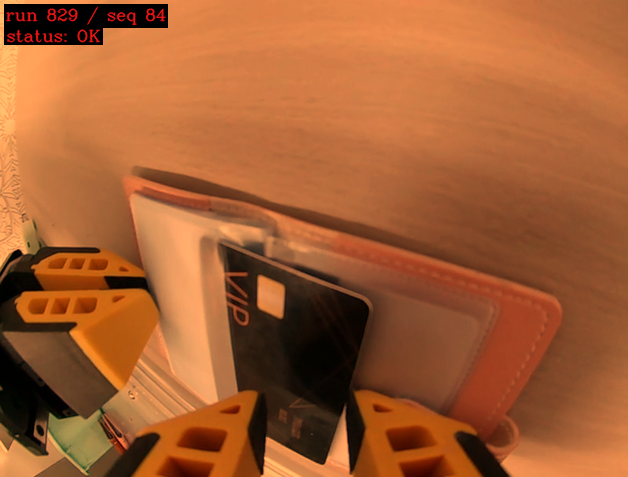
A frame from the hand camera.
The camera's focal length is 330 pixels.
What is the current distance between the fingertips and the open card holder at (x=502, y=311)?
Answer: 0.059 m
